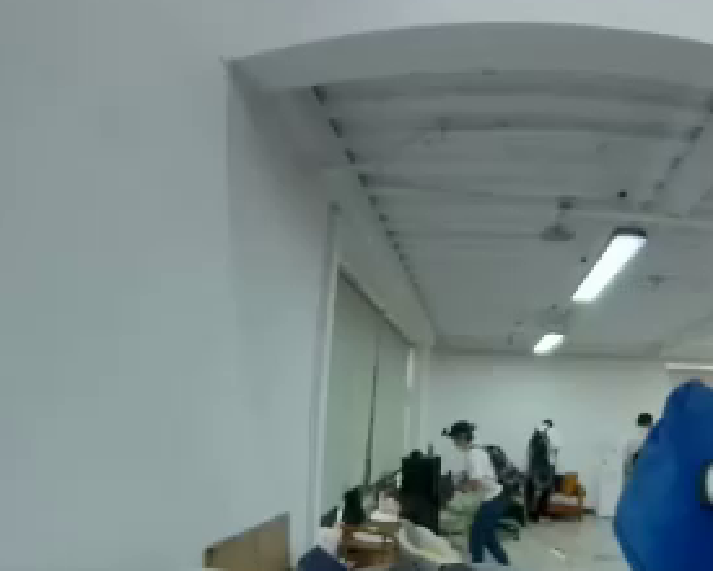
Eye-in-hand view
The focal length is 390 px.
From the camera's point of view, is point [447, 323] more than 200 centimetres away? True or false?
True
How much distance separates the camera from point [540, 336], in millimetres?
Somewhere near 4456 millimetres.
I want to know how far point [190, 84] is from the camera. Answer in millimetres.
It's 1207 millimetres away.
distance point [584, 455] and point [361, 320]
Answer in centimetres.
Close to 349.6 centimetres.
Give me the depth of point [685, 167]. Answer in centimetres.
Looks like 166.3 centimetres.
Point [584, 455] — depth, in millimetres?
4222 millimetres.
